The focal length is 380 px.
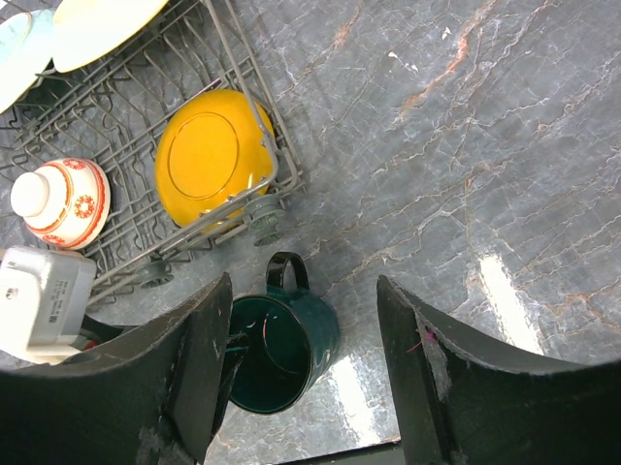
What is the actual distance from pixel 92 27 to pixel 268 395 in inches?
14.38

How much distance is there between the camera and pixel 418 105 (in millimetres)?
335

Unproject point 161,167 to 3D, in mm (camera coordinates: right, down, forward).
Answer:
(-156, -70, 401)

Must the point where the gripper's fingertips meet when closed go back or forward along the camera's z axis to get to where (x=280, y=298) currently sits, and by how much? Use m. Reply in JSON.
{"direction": "forward", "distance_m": 0.138}

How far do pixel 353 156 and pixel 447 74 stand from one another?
0.11 metres

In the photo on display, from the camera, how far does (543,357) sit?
73 mm

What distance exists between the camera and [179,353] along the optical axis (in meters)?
0.09

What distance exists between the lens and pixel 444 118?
32.6cm

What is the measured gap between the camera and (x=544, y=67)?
301 mm

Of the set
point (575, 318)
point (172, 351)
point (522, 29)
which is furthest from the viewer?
point (522, 29)

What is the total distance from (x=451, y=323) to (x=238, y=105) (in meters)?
0.33

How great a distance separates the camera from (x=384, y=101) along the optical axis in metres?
0.35

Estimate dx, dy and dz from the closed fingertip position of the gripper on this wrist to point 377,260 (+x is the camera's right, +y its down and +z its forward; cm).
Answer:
(6.4, 0.3, 19.1)

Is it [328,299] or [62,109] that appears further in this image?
[62,109]

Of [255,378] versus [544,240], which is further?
[255,378]

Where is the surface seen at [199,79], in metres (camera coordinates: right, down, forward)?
(-0.122, -0.172, 0.422)

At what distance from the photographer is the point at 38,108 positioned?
1.712 ft

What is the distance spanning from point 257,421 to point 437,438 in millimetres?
333

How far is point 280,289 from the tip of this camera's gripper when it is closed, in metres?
0.15

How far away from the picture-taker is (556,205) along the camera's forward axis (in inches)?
11.49

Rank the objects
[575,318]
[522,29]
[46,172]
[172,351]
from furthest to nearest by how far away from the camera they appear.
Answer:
[46,172] > [522,29] > [575,318] > [172,351]

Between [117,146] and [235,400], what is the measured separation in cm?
34.4

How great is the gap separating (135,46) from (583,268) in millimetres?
524

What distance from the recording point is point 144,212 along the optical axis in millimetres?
442

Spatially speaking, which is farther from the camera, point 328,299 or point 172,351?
point 328,299

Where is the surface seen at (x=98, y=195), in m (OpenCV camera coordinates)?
(-0.242, -0.044, 0.433)

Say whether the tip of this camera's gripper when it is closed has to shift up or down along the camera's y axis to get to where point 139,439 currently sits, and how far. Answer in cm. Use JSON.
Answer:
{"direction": "down", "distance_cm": 1.7}
